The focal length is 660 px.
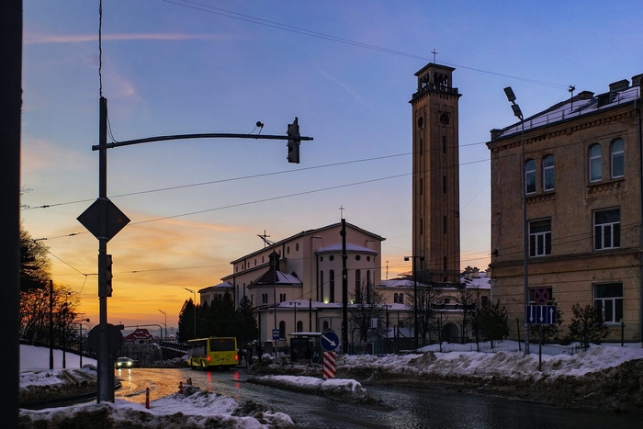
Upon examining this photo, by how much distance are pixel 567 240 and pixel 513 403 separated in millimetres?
16978

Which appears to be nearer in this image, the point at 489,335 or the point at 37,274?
the point at 489,335

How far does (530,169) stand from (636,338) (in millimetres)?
10836

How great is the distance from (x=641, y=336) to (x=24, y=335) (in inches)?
2485

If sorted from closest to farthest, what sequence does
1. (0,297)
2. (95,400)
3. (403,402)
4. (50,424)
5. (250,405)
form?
1. (0,297)
2. (50,424)
3. (250,405)
4. (403,402)
5. (95,400)

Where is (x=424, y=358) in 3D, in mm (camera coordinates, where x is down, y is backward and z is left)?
(6988, -31766, -5007)

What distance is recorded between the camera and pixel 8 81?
2799mm

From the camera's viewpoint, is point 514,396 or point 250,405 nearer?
point 250,405

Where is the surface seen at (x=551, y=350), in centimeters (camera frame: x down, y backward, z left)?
(585, -2820, -990)

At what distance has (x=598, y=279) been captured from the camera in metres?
32.3

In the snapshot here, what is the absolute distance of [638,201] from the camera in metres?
30.8

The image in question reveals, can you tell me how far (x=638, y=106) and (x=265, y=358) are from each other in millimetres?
36444

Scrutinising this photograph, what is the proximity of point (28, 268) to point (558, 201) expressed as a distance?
116ft

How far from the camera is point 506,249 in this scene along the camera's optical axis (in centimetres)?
3794

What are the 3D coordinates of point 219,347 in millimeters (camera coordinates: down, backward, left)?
(10990, -54094, 8375)

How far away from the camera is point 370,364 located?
117 feet

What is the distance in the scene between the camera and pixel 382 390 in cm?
2511

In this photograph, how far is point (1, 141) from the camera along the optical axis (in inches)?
108

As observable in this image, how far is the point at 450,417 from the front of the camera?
627 inches

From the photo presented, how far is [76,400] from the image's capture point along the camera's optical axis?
83.9 feet

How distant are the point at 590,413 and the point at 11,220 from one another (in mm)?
16936

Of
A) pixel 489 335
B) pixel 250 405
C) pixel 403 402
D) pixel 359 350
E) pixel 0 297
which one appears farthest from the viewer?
pixel 359 350

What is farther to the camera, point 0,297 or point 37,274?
point 37,274
